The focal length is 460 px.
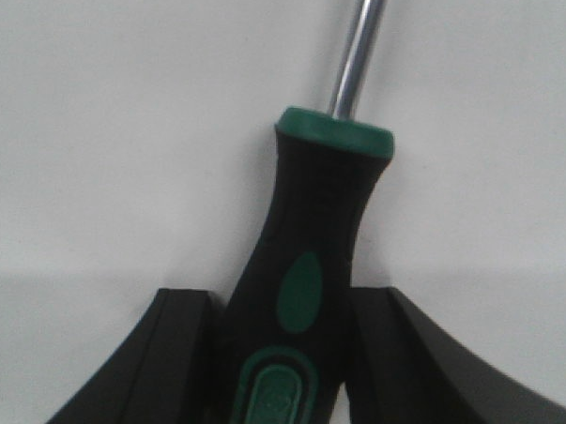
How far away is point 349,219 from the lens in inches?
3.96

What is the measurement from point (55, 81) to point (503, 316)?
0.128 m

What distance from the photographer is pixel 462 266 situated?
0.124 metres

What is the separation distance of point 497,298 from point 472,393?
0.065 meters

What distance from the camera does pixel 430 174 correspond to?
119 mm

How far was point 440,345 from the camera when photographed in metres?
0.086

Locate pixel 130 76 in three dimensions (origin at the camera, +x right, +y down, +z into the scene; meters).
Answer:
(-0.036, -0.032, 0.109)

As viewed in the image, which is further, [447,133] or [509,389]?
[447,133]

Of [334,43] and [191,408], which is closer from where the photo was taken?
[191,408]

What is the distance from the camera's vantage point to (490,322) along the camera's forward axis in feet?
0.419

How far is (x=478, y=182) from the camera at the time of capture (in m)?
0.120

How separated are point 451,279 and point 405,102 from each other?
0.048 metres

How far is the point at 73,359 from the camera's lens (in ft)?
0.396

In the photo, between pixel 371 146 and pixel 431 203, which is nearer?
pixel 371 146

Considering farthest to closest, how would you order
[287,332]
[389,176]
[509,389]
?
[389,176], [287,332], [509,389]

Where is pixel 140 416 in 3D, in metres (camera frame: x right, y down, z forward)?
(-0.022, 0.031, 0.071)

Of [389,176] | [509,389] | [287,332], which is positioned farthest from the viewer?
[389,176]

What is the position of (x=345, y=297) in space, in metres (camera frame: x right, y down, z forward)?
(0.014, 0.019, 0.103)

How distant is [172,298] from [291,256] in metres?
0.030

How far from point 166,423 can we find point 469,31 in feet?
0.345

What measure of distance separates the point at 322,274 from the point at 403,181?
3.6 cm

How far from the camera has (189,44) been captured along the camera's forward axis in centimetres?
10.8

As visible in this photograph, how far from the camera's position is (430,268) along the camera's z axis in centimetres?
12.3
